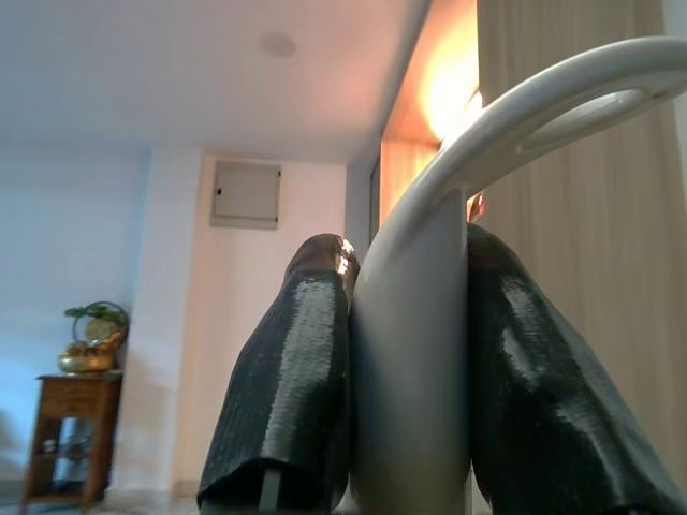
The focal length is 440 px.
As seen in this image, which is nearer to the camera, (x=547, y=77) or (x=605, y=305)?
(x=547, y=77)

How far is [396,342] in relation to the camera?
67 mm

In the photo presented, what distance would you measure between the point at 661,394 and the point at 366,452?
1.024 metres

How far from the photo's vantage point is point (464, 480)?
70mm

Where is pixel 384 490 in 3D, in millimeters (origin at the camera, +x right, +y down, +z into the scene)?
(7, 39, 69)

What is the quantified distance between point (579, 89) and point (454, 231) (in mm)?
26

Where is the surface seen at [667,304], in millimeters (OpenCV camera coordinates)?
(661, 112, 886)

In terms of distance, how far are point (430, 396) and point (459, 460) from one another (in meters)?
0.012

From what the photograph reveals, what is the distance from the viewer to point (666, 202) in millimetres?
929

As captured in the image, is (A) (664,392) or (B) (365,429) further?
(A) (664,392)

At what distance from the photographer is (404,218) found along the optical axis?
0.067m

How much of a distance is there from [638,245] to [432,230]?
3.390 ft

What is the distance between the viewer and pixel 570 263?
0.889m

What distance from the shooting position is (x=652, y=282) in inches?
35.16

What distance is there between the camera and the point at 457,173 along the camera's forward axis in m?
0.066

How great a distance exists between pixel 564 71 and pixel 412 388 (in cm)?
5.1

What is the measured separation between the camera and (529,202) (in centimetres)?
90.8

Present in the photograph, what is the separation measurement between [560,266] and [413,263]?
0.928m

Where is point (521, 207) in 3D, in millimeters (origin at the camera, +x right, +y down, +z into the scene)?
(370, -88, 905)

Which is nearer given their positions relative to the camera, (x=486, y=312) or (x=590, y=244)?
(x=486, y=312)

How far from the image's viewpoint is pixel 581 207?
0.913 metres
